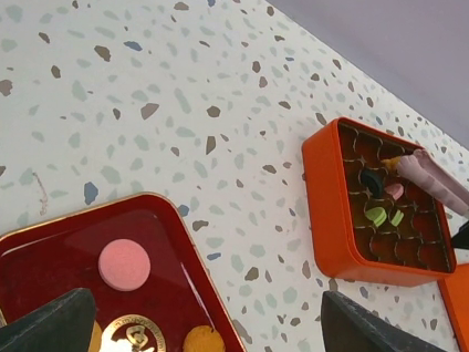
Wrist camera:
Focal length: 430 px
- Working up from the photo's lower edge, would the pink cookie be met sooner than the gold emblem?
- No.
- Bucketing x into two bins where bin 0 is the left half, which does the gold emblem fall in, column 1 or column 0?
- Column 0.
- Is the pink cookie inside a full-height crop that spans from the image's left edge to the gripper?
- Yes.
